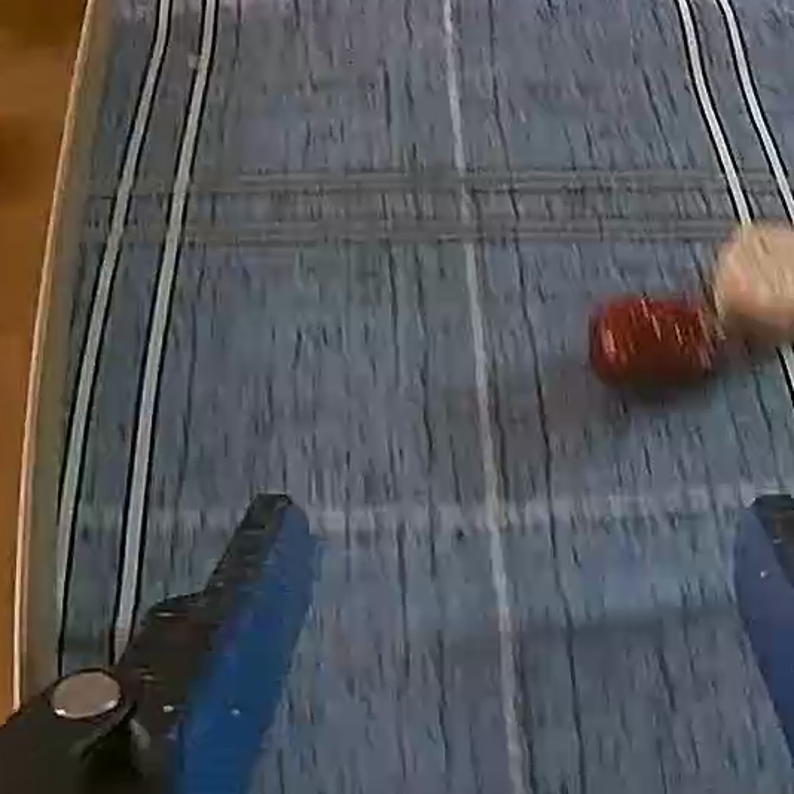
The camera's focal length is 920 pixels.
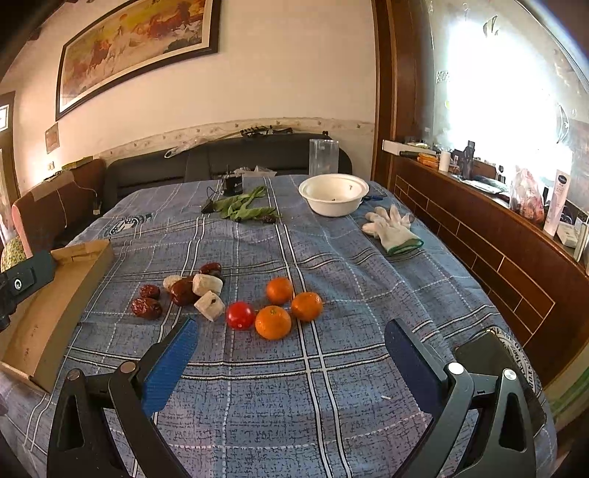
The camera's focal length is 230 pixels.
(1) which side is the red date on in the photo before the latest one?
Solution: right
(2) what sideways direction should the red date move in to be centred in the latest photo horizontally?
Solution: right
